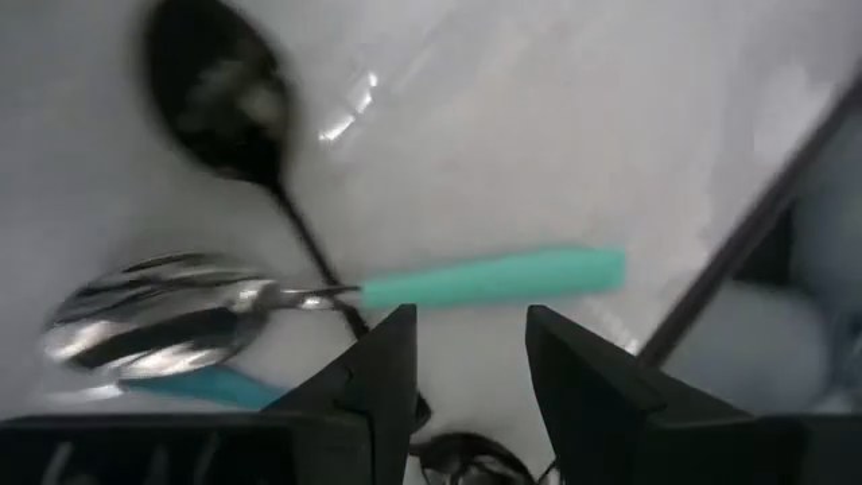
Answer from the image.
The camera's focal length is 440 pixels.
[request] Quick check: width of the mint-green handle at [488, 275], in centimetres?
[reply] 1.9
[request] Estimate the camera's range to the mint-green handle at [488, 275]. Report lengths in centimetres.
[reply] 17.7
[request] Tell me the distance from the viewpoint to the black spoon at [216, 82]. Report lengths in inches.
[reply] 4.8
